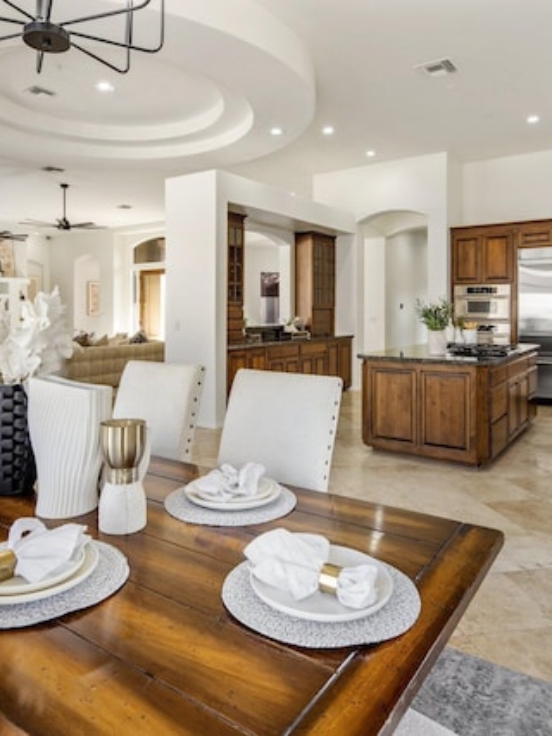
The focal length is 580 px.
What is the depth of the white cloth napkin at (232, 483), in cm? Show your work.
Edge pixels: (191, 483), (261, 479)
Real size: about 18.1 cm
Apparent size = sqrt((261 - 191)^2 + (483 - 479)^2) = 70 px
Depth = focal length * real size / apparent size = 580 * 18.1 / 70 = 150.0 cm
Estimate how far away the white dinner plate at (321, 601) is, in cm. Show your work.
Edge pixels: (260, 600), (391, 570)
Real size: about 22.1 cm
Apparent size = sqrt((391 - 260)^2 + (600 - 570)^2) = 134 px
Depth = focal length * real size / apparent size = 580 * 22.1 / 134 = 95.7 cm
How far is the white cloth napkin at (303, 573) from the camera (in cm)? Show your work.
Edge pixels: (243, 553), (378, 577)
Real size: about 23.7 cm
Apparent size = sqrt((378 - 243)^2 + (577 - 553)^2) = 137 px
Depth = focal length * real size / apparent size = 580 * 23.7 / 137 = 100.3 cm
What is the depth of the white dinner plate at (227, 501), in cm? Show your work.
Edge pixels: (184, 496), (282, 490)
Real size: about 24.5 cm
Apparent size = sqrt((282 - 184)^2 + (496 - 490)^2) = 98 px
Depth = focal length * real size / apparent size = 580 * 24.5 / 98 = 145.0 cm
